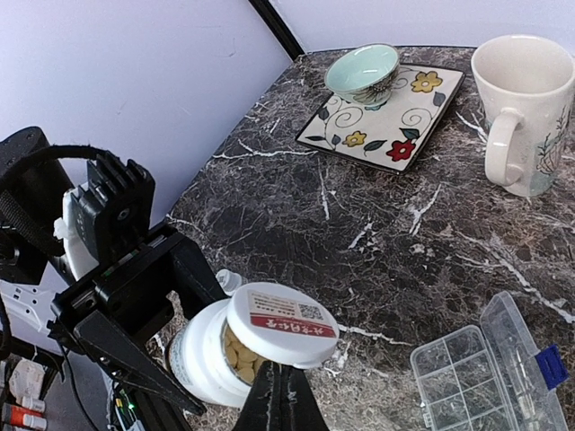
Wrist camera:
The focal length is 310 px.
A string stretched from the spot at x=108, y=266 to the spot at x=234, y=21 would measure 67.9 centimetres.
The depth of the spot at x=406, y=120 is 38.2 centimetres.
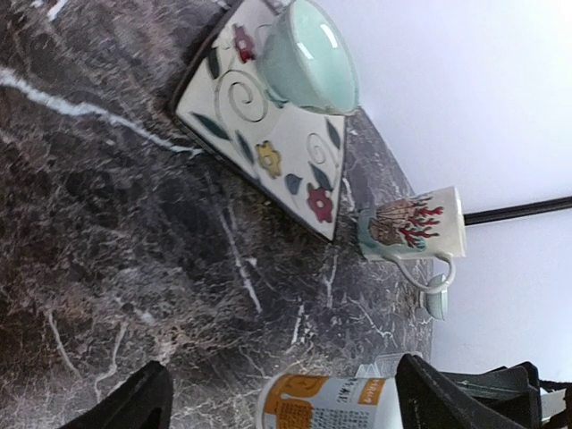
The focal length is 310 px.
A string stretched from the spot at x=483, y=59 to the spot at x=477, y=118 would measure 15.4 centimetres.
The depth of the spot at x=193, y=220 is 20.0 centimetres.
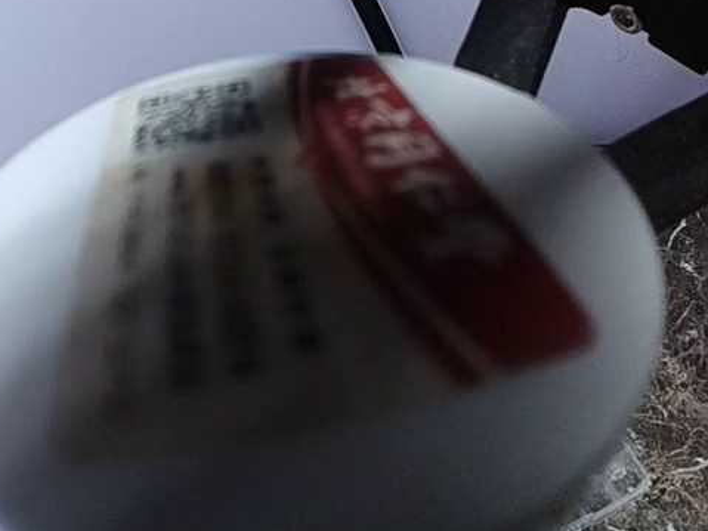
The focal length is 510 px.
A string stretched from the spot at x=544, y=27 to the spot at x=658, y=428 would measure 36.1 centimetres.
The depth of the spot at x=544, y=27 is 6.8 centimetres.
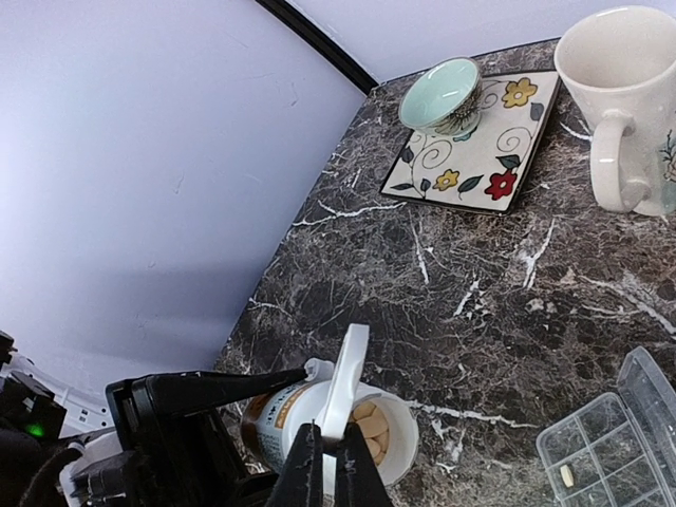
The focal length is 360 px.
A string stretched from the spot at x=306, y=98 to the spot at x=249, y=124 would measure 14.1 centimetres.
The depth of the spot at x=526, y=147 is 32.2 centimetres.
